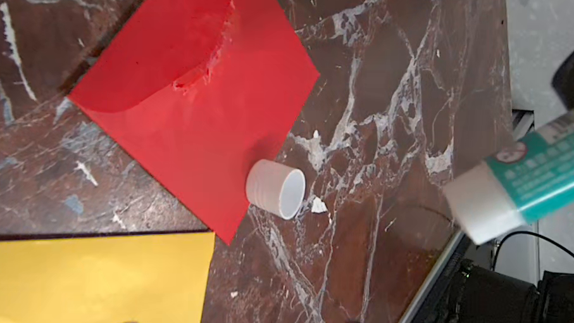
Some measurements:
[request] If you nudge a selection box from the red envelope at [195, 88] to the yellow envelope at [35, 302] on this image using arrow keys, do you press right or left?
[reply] Left
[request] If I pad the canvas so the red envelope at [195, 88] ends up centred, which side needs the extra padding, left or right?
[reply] Left
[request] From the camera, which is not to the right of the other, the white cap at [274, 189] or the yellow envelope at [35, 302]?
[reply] The yellow envelope
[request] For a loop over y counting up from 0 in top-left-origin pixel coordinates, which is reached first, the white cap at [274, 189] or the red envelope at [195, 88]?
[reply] The red envelope
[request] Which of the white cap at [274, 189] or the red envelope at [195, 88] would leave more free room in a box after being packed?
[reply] The white cap
